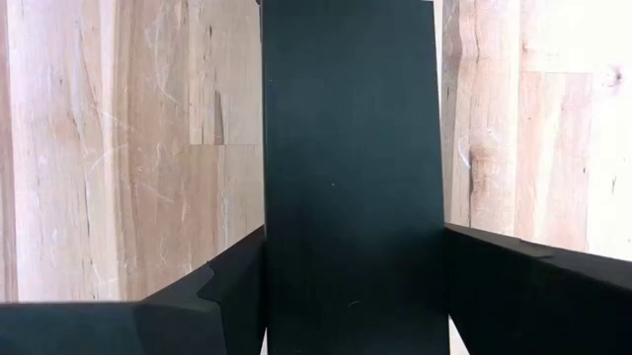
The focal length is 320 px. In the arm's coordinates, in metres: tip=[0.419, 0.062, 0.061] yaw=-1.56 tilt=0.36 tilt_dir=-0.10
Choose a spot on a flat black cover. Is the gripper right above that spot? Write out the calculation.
Flat black cover: at (348, 177)
Where the gripper would land: (347, 234)
Offset right in the image ≈ -0.003 m
Offset up in the image ≈ 0.019 m
Image right, in the arm's axes = (cos(yaw), sin(yaw)) = (cos(-1.56), sin(-1.56)) = (0.011, -1.000)
Image up, in the arm's axes = (-sin(yaw), cos(yaw)) = (1.000, 0.011)
Move = offset right × image right + offset up × image up = -0.003 × (0.011, -1.000) + 0.019 × (1.000, 0.011) = (0.019, 0.003) m
Goal = tip + move = (0.419, 0.062) + (0.019, 0.003) = (0.438, 0.065) m
Distance to move = √(0.019² + 0.003²) = 0.019 m
Lined up (within 0.02 m)? 0.019 < 0.02, so yes
